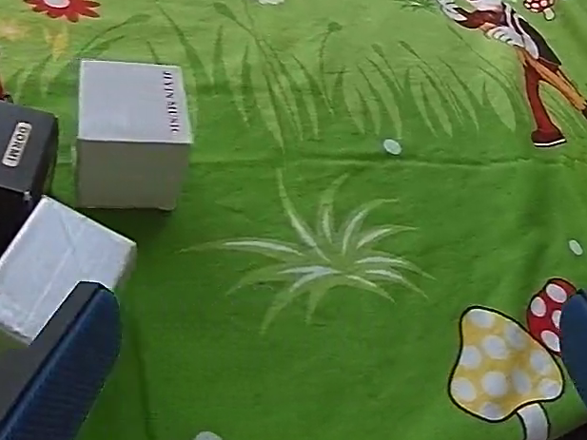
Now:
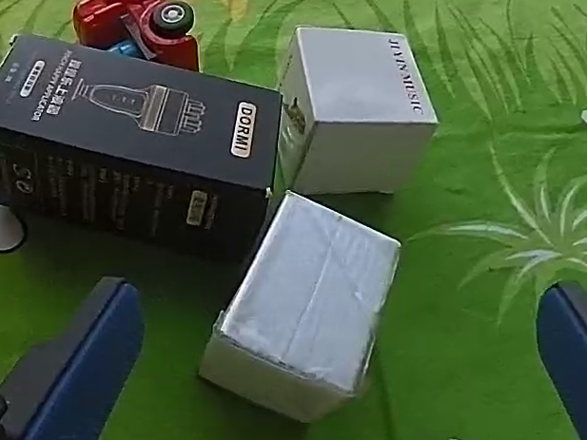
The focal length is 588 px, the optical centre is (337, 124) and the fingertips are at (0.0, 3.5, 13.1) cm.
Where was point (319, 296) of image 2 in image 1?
[55, 282]
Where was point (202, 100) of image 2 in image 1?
out of view
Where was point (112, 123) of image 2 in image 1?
out of view
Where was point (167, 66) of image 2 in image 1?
out of view
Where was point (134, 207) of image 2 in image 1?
out of view
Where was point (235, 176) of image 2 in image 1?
[2, 181]
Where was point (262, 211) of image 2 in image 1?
[24, 212]
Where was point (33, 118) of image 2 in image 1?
out of view
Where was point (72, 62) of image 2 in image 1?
out of view
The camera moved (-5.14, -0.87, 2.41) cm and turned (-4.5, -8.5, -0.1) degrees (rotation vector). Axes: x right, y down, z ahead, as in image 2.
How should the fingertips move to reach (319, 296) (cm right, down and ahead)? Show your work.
In image 1: (55, 282)
Lens distortion: too large to triangulate
Depth ≈ 13.5 cm
Right of the camera ≈ -0.4 cm
Down from the camera ≈ 4.1 cm
Offset = (right, down, depth) − fingertips = (-0.4, 4.1, 13.5) − (0.0, 3.5, 13.1) = (-0.4, 0.6, 0.4) cm
Would the fingertips close on that exact spot? yes
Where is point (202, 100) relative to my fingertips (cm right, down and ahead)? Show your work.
In image 1: out of view, so can't triangulate
Depth ≈ 16.0 cm
Right of the camera = (x − centre x) × depth / focal length = (202 − 337) × 16.0 / 588 = -3.7 cm
Down from the camera = (y − centre y) × depth / focal length = (100 − 124) × 16.0 / 588 = -0.7 cm
Offset = (right, down, depth) − fingertips = (-3.7, -0.7, 16.0) − (0.0, 3.5, 13.1) = (-3.7, -4.2, 2.9) cm
Would the fingertips close on that exact spot? no
